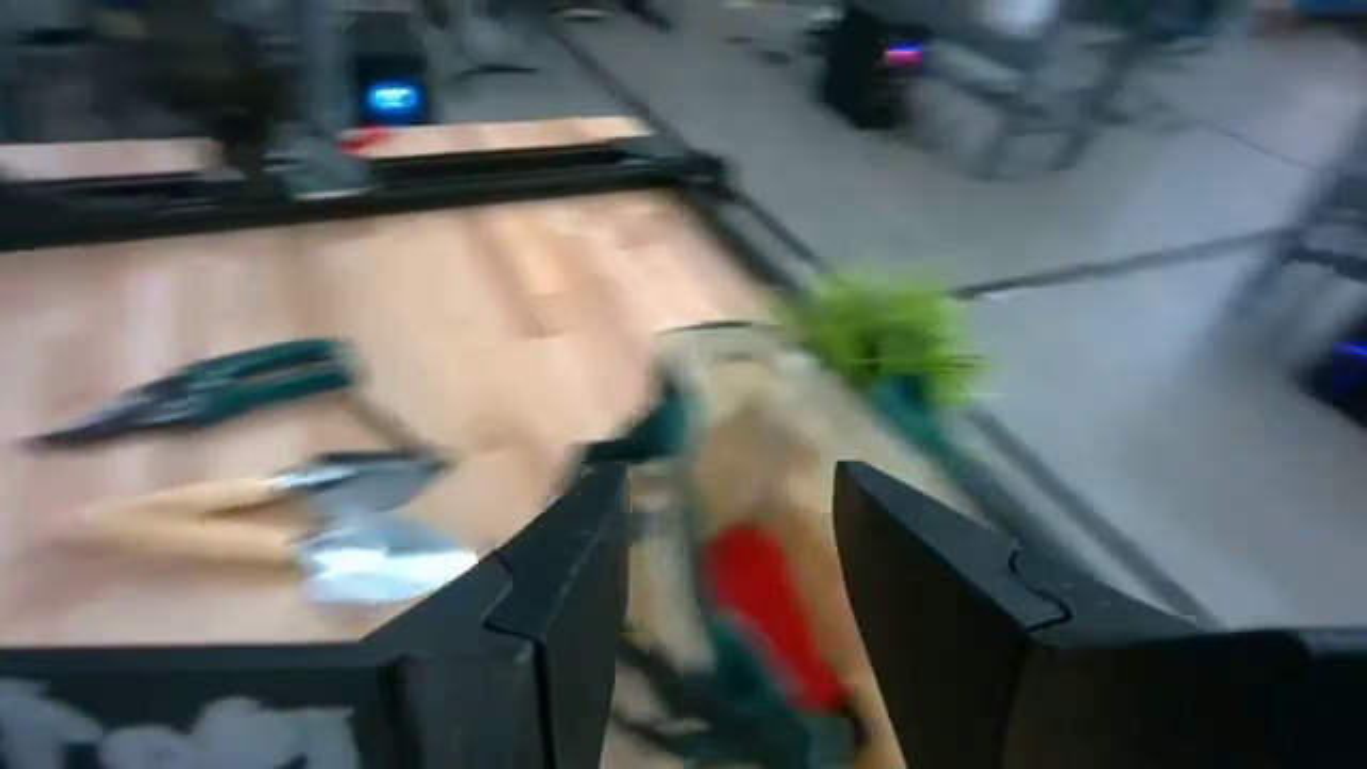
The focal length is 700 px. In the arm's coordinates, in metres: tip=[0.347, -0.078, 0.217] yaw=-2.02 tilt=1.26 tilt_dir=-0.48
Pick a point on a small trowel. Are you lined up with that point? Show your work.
Small trowel: pixel (372, 556)
Spot straight below the gripper: below the image
Gap right in the image ≈ -0.142 m
Gap up in the image ≈ 0.137 m
Image right, in the arm's axes = (cos(yaw), sin(yaw)) = (cos(-2.02), sin(-2.02)) = (-0.434, -0.901)
Image up, in the arm's axes = (-sin(yaw), cos(yaw)) = (0.901, -0.434)
Move = gap right × image right + gap up × image up = -0.142 × (-0.434, -0.901) + 0.137 × (0.901, -0.434) = (0.185, 0.068) m
Target = tip + move = (0.347, -0.078) + (0.185, 0.068) = (0.532, -0.010) m
Length of the move = √(0.185² + 0.068²) = 0.197 m
Lined up (within 0.02 m)? 0.197 ≥ 0.02, so no
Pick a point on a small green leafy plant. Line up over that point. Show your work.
Small green leafy plant: pixel (876, 327)
Spot straight below the gripper: below the image
Gap right in the image ≈ 0.085 m
Gap up in the image ≈ 0.182 m
Image right, in the arm's axes = (cos(yaw), sin(yaw)) = (cos(-2.02), sin(-2.02)) = (-0.434, -0.901)
Image up, in the arm's axes = (-sin(yaw), cos(yaw)) = (0.901, -0.434)
Move = gap right × image right + gap up × image up = 0.085 × (-0.434, -0.901) + 0.182 × (0.901, -0.434) = (0.127, -0.156) m
Target = tip + move = (0.347, -0.078) + (0.127, -0.156) = (0.474, -0.234) m
Length of the move = √(0.127² + (-0.156)²) = 0.201 m
Lined up before moving (within 0.02 m)? 0.201 ≥ 0.02, so no
